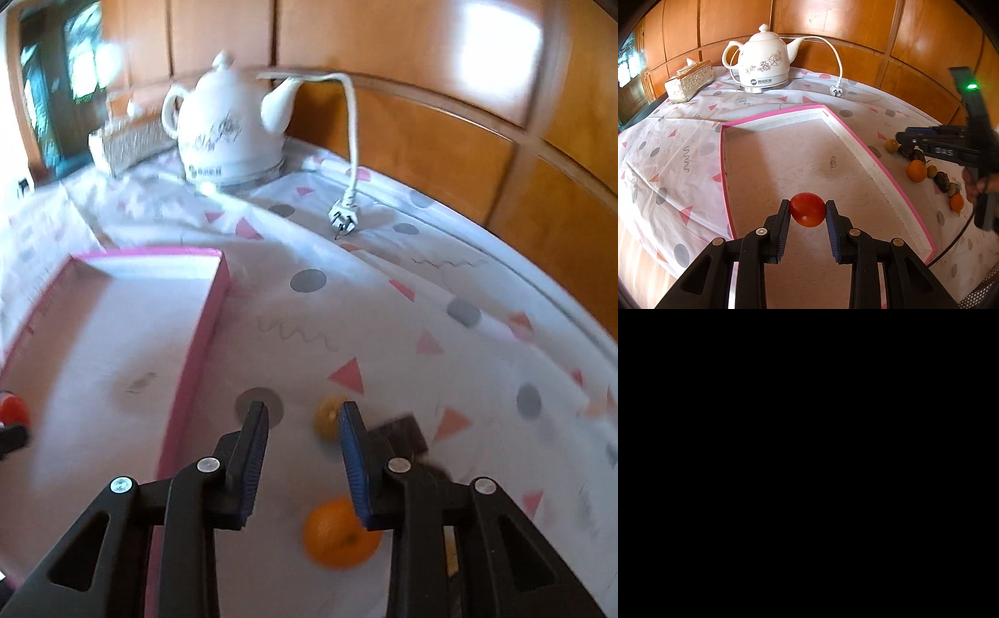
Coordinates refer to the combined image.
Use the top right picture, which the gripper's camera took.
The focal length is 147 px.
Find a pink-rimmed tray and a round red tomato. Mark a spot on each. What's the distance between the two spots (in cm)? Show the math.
Pink-rimmed tray: pixel (856, 140), depth ≈ 20.2 cm
Round red tomato: pixel (807, 210), depth ≈ 10.1 cm
Gap in the image plane ≈ 9.9 cm
Depth gap = 20.2 − 10.1 = 10.1 cm
Straight-line distance = √(gap in the image plane² + depth gap²) = √(9.9² + 10.1²) = 14.1 cm
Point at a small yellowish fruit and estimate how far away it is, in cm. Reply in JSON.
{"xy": [891, 145], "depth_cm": 23.3}
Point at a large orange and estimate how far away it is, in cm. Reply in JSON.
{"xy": [916, 170], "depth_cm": 19.4}
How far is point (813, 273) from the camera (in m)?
0.11
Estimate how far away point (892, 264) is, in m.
0.05
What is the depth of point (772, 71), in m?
0.30
